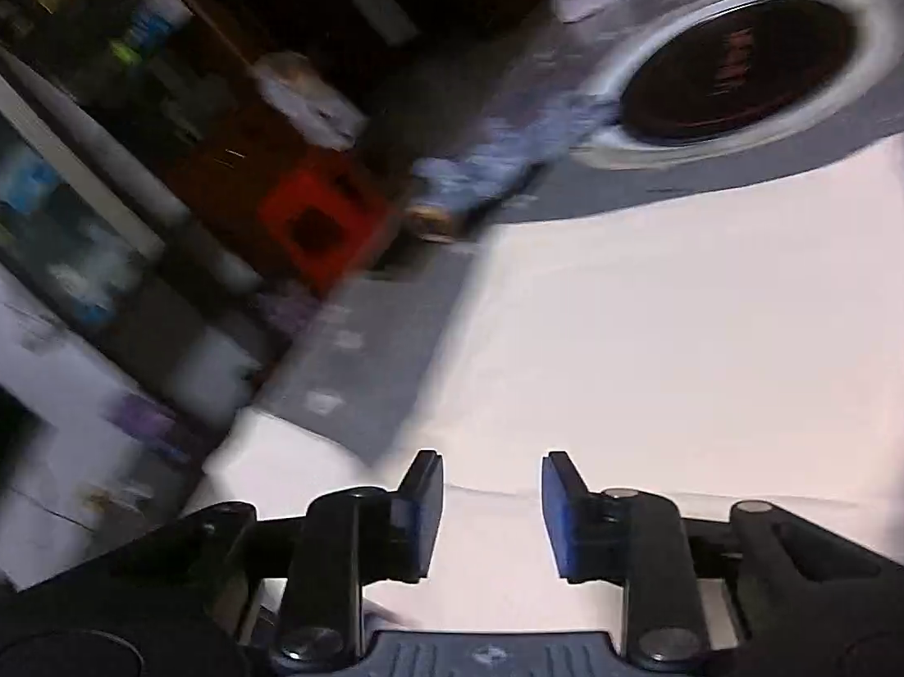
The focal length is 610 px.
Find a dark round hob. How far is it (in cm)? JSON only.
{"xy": [733, 70], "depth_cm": 42.8}
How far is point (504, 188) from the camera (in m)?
0.504
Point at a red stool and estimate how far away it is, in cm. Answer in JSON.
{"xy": [323, 211], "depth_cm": 203.9}
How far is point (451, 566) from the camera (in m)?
0.265
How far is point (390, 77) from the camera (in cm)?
466.1
